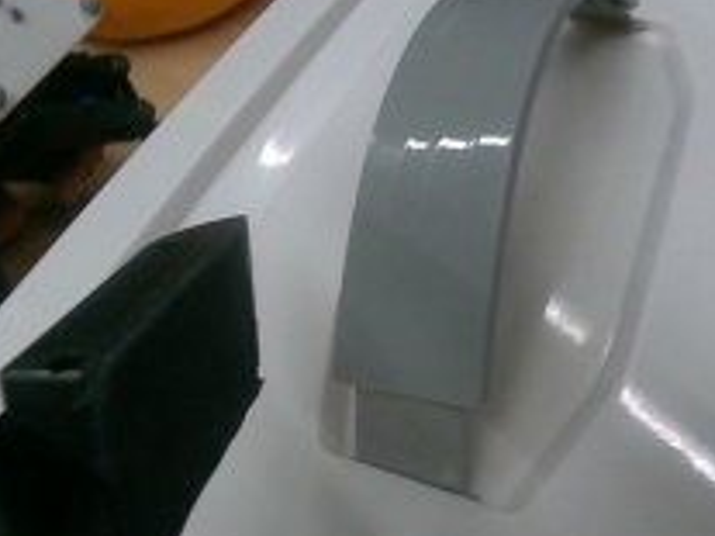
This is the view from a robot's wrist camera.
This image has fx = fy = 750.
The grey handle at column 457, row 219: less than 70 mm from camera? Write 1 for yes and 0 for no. 0
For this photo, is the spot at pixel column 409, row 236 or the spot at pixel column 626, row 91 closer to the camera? The spot at pixel column 409, row 236 sits closer.
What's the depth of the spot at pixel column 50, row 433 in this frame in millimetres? 69 mm.
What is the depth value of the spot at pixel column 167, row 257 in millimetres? Somewhere near 87 mm.
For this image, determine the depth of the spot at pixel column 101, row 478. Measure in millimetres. About 70 mm.
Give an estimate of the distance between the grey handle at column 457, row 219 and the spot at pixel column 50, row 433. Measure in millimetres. About 60 mm, straight-line.
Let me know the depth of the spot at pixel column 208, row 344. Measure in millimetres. The spot at pixel column 208, row 344 sits about 85 mm away.
